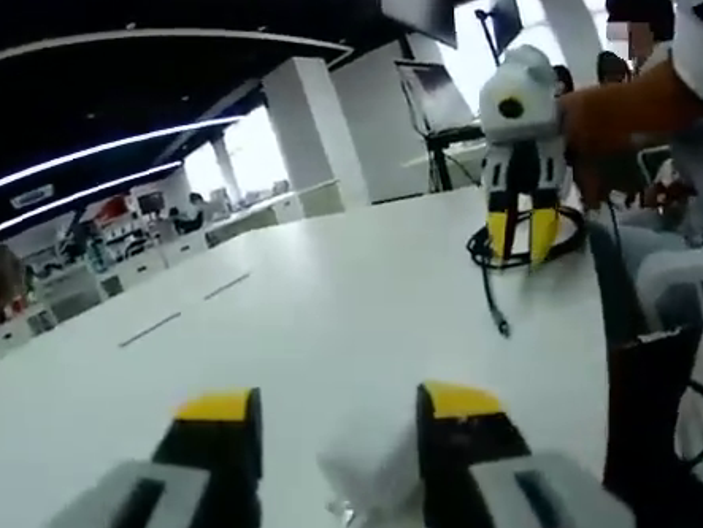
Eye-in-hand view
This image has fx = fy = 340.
### How far does the camera sit from pixel (x=165, y=29)?
About 217cm.

### Estimate how far from the lens pixel (x=165, y=455) is.
About 6cm.

### Depth order question: does pixel (x=164, y=114) come after pixel (x=164, y=294) going away from the camera?
Yes.

### Is pixel (x=248, y=176) farther from the camera than pixel (x=284, y=262)?
Yes.

### Estimate the distance between the camera and pixel (x=213, y=160).
About 596cm.

### How much is the distance from pixel (x=165, y=29) to pixel (x=165, y=455)?
About 348cm.

### how far apart pixel (x=164, y=114) and pixel (x=213, y=160)
About 171cm.

### Pixel (x=248, y=176) to pixel (x=164, y=294), how far?
About 563cm.

